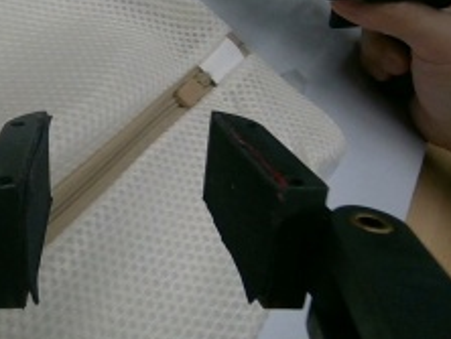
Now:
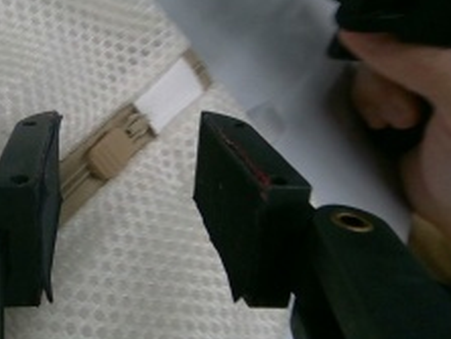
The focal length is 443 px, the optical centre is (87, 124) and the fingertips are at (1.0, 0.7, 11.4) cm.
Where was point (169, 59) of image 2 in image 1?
[219, 38]
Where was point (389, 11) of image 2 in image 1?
out of view
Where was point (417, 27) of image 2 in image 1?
out of view
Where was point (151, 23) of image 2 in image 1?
[204, 17]
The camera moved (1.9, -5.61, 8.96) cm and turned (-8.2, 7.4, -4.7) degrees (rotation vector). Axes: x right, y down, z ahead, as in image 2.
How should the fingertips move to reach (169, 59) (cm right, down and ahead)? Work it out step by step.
In image 1: (219, 38)
Lens distortion: small
Corrected for the turn = (219, 38) rotated by (8.2, -7.4, 4.7) degrees = (171, -17)
Shift in y = -17 − 59 = -76 px
Pixels from centre = -17 − 124 = -141 px
Depth = (focal length × move down − pixels from centre × move ahead) ÷ shift = (443 × (-5.61) − (-141) × 8.96) ÷ (-76) = (-2485.23 − (-1263.36)) ÷ (-76) = -1221.87 ÷ (-76) = 16.1 cm
Right of the camera = (x − centre x) × depth ÷ focal length = (169 − 87) × 16.1 ÷ 443 = 3.0 cm
Down from the camera = (y − centre y) × depth ÷ focal length = (59 − 124) × 16.1 ÷ 443 = -2.4 cm
Offset = (right, down, depth) − fingertips = (3.0, -2.4, 16.1) − (1.0, 0.7, 11.4) = (2.0, -3.1, 4.7) cm
Between the fingers? no
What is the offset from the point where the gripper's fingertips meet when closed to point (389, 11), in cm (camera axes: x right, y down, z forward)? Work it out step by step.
In image 1: out of view, so can't triangulate
Estimated depth ≈ 13.7 cm
Right of the camera = (x − centre x) × depth ÷ focal length = (389 − 87) × 13.7 ÷ 443 = 9.3 cm
Down from the camera = (y − centre y) × depth ÷ focal length = (11 − 124) × 13.7 ÷ 443 = -3.5 cm
Offset = (right, down, depth) − fingertips = (9.3, -3.5, 13.7) − (1.0, 0.7, 11.4) = (8.3, -4.2, 2.3) cm
Between the fingers? no
